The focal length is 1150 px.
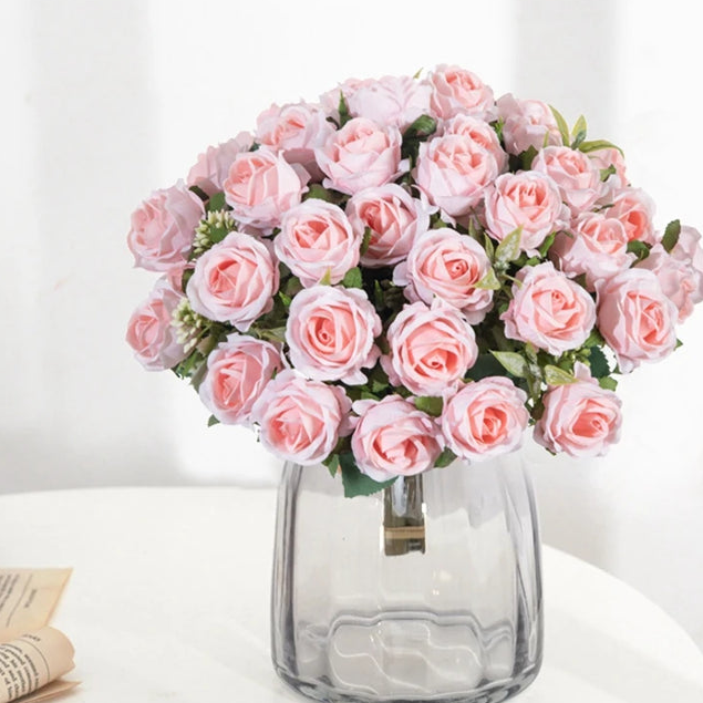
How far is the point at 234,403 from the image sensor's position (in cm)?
77

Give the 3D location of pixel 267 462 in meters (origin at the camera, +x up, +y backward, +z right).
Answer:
(-0.15, -1.60, -0.12)

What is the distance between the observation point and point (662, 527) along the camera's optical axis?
157 cm

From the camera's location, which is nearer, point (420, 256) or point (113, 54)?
point (420, 256)

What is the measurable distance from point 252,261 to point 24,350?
92 centimetres

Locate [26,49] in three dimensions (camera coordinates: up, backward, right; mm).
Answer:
(392, -1497, -422)

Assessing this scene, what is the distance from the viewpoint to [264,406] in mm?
760

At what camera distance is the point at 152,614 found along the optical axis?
1.08m

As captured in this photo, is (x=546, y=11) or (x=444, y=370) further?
(x=546, y=11)

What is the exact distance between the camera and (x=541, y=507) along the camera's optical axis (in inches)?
61.7

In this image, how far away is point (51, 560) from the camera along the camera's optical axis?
1234 millimetres

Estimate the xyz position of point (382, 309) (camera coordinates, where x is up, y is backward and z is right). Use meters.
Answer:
(0.03, -0.78, 0.02)

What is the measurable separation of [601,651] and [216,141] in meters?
0.83

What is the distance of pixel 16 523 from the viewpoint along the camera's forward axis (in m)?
1.35

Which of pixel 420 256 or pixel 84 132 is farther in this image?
pixel 84 132

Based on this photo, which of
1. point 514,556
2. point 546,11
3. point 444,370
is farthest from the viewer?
point 546,11

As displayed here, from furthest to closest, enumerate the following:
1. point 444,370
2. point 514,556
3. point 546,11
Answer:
point 546,11
point 514,556
point 444,370

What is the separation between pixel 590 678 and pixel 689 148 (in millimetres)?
762

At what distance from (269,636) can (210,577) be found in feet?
0.52

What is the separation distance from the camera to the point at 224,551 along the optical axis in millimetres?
1239

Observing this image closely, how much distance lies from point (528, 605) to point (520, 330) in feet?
0.85

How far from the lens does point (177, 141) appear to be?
59.1 inches

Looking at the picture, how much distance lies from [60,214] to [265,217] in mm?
849
